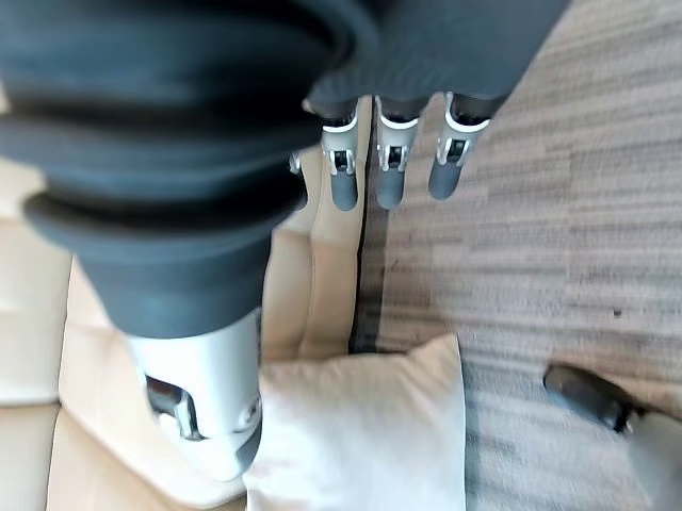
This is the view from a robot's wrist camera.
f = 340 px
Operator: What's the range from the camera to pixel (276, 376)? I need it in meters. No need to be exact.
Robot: 0.45 m.
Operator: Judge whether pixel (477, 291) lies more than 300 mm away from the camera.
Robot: Yes.
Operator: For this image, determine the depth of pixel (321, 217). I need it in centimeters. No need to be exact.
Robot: 65 cm.
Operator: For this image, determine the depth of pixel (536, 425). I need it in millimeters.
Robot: 533 mm.
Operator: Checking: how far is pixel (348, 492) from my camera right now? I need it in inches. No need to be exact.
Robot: 17 in.
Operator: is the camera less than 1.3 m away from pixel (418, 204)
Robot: Yes.
